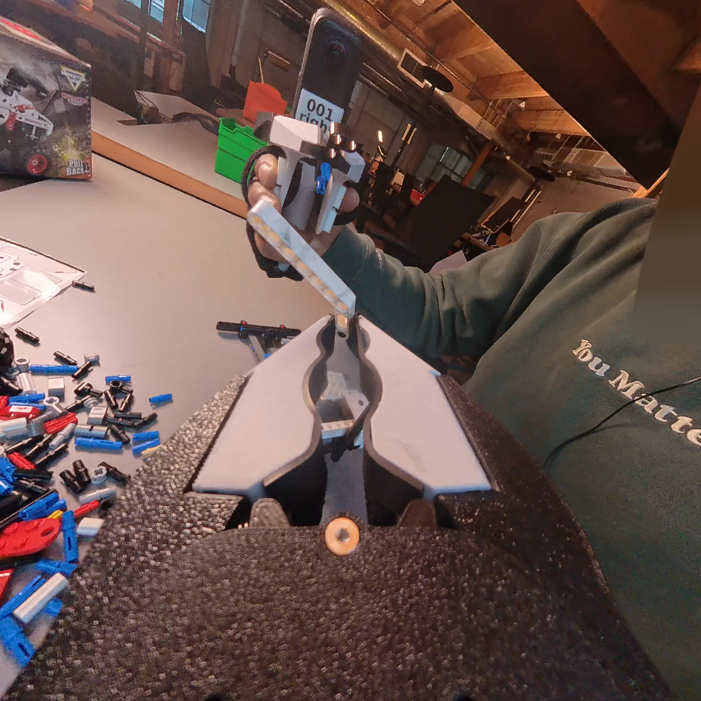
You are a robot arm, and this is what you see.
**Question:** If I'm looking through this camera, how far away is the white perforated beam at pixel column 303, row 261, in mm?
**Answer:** 121 mm

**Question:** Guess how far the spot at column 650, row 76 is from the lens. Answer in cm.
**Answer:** 323.2 cm

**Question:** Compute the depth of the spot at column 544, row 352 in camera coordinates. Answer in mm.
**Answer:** 322 mm

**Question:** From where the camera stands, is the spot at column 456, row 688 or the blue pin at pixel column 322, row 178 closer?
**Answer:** The spot at column 456, row 688

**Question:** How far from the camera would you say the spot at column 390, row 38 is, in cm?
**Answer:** 497.9 cm

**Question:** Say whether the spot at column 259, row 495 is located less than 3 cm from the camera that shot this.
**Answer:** Nope

